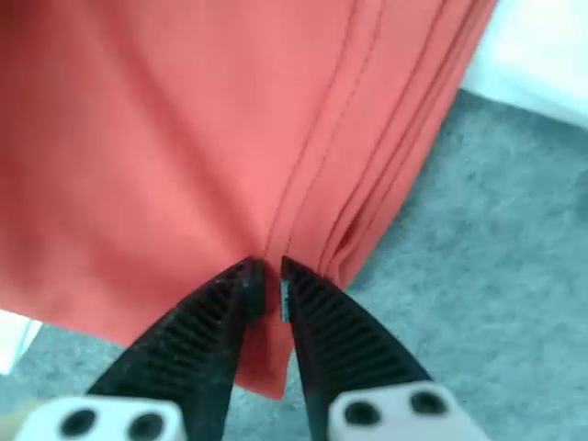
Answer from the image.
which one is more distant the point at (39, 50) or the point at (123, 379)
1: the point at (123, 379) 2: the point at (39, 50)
2
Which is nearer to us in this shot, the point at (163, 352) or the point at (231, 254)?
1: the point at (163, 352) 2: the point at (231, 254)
1
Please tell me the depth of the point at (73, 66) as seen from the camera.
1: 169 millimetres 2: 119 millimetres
2
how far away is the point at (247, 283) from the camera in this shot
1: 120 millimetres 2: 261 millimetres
1
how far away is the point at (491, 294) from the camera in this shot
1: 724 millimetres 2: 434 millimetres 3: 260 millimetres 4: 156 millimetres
4
